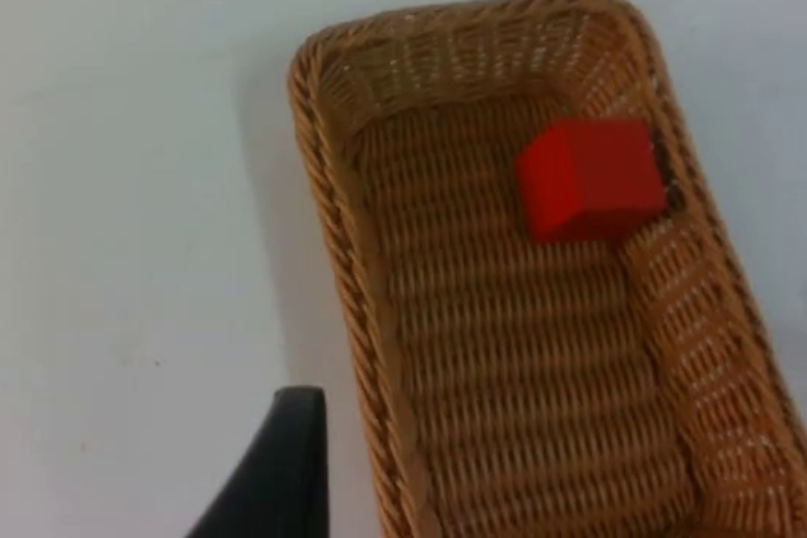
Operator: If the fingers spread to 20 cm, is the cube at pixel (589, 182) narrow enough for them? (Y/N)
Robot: Y.
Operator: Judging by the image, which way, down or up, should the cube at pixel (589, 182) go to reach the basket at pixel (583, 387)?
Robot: Down.
